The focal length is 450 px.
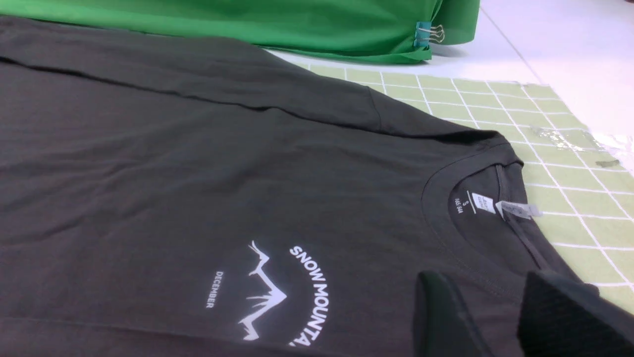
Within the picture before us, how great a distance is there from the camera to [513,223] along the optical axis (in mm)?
373

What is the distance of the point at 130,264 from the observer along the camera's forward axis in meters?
0.295

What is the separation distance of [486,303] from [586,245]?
0.425 feet

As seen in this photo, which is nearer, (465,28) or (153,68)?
(153,68)

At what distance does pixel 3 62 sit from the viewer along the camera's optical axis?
19.68 inches

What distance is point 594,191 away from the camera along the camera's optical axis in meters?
0.439

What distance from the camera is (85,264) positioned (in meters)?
0.290

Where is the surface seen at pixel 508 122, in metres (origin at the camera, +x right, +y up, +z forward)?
(0.221, 0.078, 0.546)

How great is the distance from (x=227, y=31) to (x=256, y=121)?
0.272 metres

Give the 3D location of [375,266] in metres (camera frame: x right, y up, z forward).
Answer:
(0.035, -0.057, 0.321)

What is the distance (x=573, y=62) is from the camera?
74.8 centimetres

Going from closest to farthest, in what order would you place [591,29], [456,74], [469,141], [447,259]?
[447,259] → [469,141] → [456,74] → [591,29]

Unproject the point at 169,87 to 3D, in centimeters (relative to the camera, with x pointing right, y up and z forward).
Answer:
(-17.5, 11.1, 50.3)

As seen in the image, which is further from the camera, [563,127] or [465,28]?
[465,28]

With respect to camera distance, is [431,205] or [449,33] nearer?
[431,205]

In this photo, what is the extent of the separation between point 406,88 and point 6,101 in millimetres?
451

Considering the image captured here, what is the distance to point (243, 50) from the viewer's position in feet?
1.960

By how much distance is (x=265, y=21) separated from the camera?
66.4 centimetres

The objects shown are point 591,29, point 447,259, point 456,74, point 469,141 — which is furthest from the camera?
point 591,29

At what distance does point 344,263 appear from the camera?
32.0 cm

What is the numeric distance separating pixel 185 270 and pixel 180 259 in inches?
0.49

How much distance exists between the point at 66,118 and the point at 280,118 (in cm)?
20.4

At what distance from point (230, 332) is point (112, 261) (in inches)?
3.84
